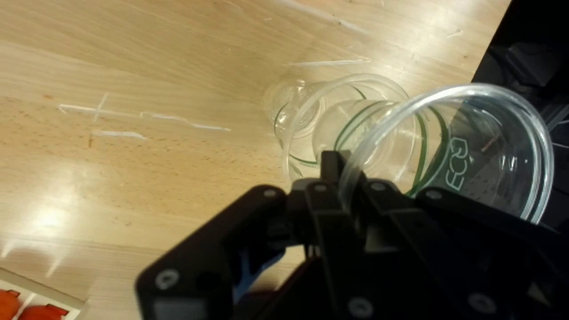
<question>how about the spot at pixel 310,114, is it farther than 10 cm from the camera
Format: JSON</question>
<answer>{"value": true}</answer>
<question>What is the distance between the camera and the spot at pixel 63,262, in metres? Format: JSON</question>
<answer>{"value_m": 0.319}</answer>
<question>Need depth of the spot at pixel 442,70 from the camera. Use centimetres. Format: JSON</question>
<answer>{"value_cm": 31.8}</answer>
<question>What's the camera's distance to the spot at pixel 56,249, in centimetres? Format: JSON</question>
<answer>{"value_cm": 31.2}</answer>
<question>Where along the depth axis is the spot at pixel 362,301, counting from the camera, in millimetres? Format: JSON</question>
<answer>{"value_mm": 71}</answer>
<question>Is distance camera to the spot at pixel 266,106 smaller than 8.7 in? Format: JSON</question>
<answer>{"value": false}</answer>
